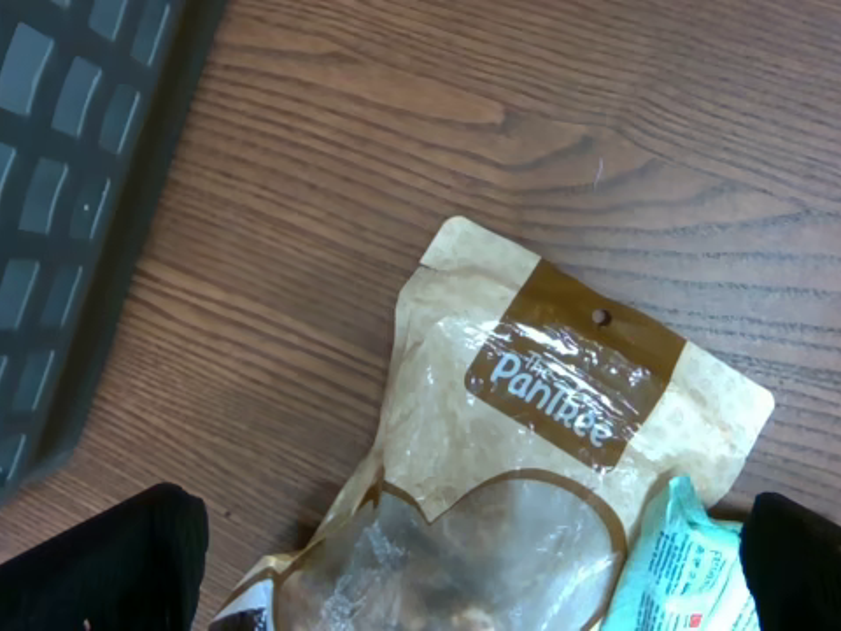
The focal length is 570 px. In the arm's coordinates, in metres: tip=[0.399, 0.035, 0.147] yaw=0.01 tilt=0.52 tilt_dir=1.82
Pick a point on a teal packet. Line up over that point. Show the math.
Teal packet: at (682, 589)
Spot straight below the gripper: (508, 418)
Offset right in the image ≈ 0.063 m
Offset up in the image ≈ -0.060 m
Image right, in the arm's axes = (cos(yaw), sin(yaw)) = (cos(0.01), sin(0.01)) = (1.000, 0.010)
Image up, in the arm's axes = (-sin(yaw), cos(yaw)) = (-0.010, 1.000)
Move = offset right * image right + offset up * image up = 0.063 * (1.000, 0.010) + (-0.060) * (-0.010, 1.000) = (0.064, -0.059) m
New position = tip + move = (0.399, 0.035) + (0.064, -0.059) = (0.463, -0.024) m
Length of the move = sqrt(0.064^2 + (-0.059)^2) = 0.087 m
Lined up before the move (within 0.02 m)? 0.087 >= 0.02, so no
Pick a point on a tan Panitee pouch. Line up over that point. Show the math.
Tan Panitee pouch: at (561, 405)
Spot straight below the gripper: (508, 418)
Offset right in the image ≈ 0.020 m
Offset up in the image ≈ 0.005 m
Image right, in the arm's axes = (cos(yaw), sin(yaw)) = (cos(0.01), sin(0.01)) = (1.000, 0.010)
Image up, in the arm's axes = (-sin(yaw), cos(yaw)) = (-0.010, 1.000)
Move = offset right * image right + offset up * image up = 0.020 * (1.000, 0.010) + 0.005 * (-0.010, 1.000) = (0.020, 0.005) m
New position = tip + move = (0.399, 0.035) + (0.020, 0.005) = (0.419, 0.040) m
Length of the move = sqrt(0.020^2 + 0.005^2) = 0.021 m
Lined up before the move (within 0.02 m)? 0.021 >= 0.02, so no
